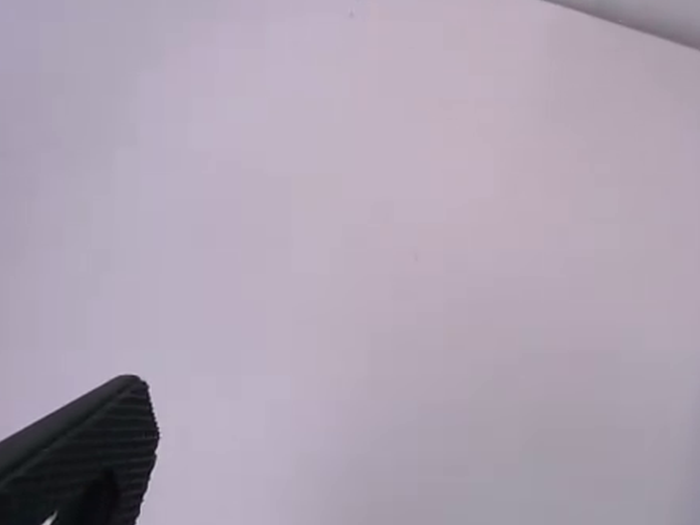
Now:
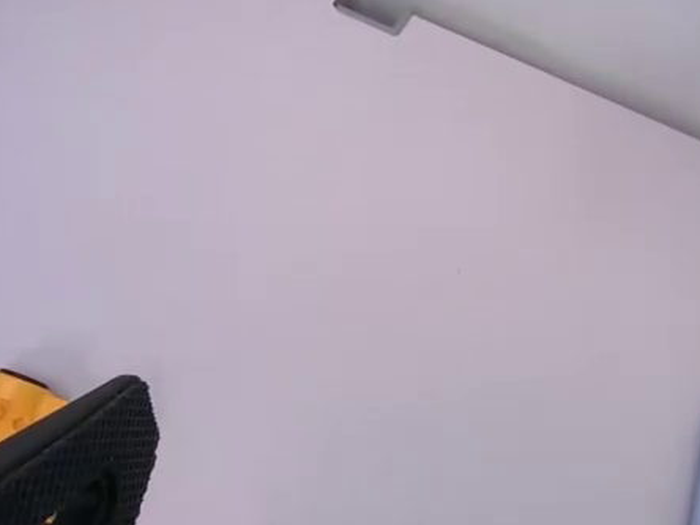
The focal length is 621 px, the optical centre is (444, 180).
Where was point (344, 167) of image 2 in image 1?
[270, 138]
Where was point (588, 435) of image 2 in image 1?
[594, 431]
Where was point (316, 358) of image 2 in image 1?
[254, 380]
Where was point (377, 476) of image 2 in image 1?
[342, 515]
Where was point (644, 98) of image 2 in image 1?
[629, 7]
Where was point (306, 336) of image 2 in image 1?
[240, 354]
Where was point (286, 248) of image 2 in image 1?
[206, 247]
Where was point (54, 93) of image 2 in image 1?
out of view
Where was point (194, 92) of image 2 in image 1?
[76, 66]
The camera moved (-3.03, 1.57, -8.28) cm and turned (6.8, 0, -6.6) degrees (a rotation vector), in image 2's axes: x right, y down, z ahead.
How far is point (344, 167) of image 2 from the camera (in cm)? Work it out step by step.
Match in image 1: (270, 138)
Lens distortion: small
Corrected for the turn = (270, 138) rotated by (-6.8, 0, 6.6) degrees = (272, 192)
Shift in x = 272 - 344 = -72 px
Pixels from centre = 272 - 444 = -172 px
Depth = (focal length * move right - pixels from centre * move ahead) / shift = (621 * (-3.03) - (-172) * (-8.28)) / (-72) = (-1881.63 - 1424.16) / (-72) = -3305.79 / (-72) = 45.9 cm
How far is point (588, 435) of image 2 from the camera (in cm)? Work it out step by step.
Match in image 1: (594, 431)
Lens distortion: small
Corrected for the turn = (594, 431) rotated by (-6.8, 0, 6.6) degrees = (567, 538)
Shift in y = 538 - 435 = 103 px
Pixels from centre = 538 - 180 = 358 px
Depth = (focal length * move down - pixels from centre * move ahead) / shift = (621 * 1.57 - 358 * (-8.28)) / 103 = (974.97 - (-2964.24)) / 103 = 3939.21 / 103 = 38.2 cm
